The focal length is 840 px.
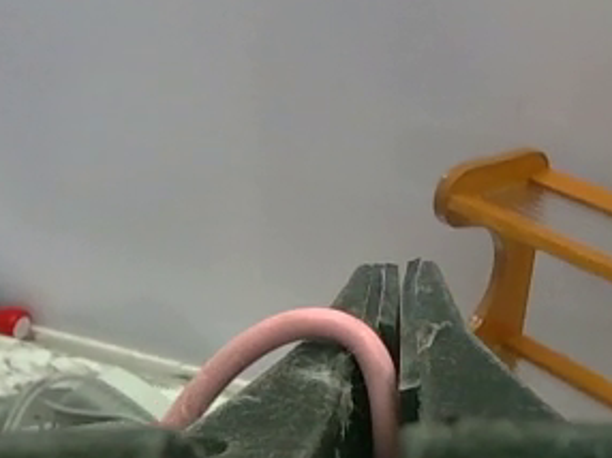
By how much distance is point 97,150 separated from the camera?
82.1 cm

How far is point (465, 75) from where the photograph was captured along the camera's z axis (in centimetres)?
63.6

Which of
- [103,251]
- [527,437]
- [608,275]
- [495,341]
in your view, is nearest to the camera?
[527,437]

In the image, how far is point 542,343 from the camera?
2.144 feet

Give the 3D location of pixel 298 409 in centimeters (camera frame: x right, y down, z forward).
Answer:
(0.0, 1.7, 8.4)

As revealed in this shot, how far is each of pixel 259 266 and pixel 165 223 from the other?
0.332ft

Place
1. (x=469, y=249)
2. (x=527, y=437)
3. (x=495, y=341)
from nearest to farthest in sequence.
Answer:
1. (x=527, y=437)
2. (x=495, y=341)
3. (x=469, y=249)

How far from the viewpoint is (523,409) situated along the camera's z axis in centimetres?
7.9

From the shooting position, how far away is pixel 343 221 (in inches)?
29.00

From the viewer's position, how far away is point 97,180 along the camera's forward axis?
0.836 m

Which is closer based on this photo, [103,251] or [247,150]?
[247,150]

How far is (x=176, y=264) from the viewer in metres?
0.835

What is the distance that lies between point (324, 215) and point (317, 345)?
63.8 cm

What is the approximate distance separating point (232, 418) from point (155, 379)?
796mm

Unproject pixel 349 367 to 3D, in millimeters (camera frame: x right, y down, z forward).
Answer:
(5, 15, 96)

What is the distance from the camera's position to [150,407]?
67.6cm

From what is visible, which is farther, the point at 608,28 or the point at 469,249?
the point at 469,249

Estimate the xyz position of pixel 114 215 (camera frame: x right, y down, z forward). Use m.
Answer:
(-0.180, -0.015, 0.844)

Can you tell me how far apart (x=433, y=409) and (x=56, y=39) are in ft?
2.530

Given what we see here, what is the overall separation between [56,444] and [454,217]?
1.666ft

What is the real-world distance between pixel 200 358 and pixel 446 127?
0.366 m

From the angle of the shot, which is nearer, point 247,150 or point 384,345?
point 384,345

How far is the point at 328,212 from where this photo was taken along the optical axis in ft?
2.425
